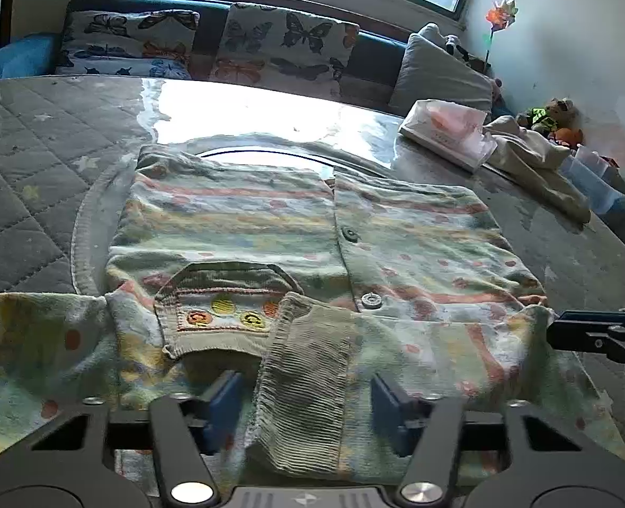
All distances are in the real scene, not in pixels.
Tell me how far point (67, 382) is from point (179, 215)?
15.0cm

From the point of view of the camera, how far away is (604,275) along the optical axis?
1.326 ft

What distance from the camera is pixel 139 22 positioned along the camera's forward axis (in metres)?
1.393

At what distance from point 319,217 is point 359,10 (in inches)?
101.56

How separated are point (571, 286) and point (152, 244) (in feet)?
1.276

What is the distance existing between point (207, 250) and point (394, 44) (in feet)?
6.607

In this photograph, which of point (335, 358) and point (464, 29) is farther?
point (464, 29)

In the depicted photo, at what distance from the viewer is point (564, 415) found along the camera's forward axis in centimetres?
19.8

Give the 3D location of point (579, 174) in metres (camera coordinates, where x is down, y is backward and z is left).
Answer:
(-0.373, -1.417, -1.161)

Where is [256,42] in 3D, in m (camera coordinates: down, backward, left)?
(-0.962, -1.600, 0.249)

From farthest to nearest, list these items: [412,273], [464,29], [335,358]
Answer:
1. [464,29]
2. [412,273]
3. [335,358]

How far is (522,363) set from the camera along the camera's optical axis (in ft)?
0.651

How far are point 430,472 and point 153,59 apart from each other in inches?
70.24

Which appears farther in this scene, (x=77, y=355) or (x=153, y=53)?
(x=153, y=53)

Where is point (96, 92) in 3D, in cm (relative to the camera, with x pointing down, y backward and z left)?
(-21.8, -43.3, 28.0)

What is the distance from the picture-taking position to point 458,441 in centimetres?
7.7

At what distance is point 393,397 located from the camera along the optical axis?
10.7 cm

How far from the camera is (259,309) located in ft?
0.702

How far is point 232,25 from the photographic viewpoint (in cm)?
155.0

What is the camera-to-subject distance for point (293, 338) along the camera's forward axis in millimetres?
183

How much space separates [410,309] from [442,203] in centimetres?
18.3

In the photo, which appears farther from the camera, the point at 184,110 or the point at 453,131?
the point at 453,131

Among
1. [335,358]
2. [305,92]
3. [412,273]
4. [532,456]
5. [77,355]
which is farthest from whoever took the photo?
[305,92]
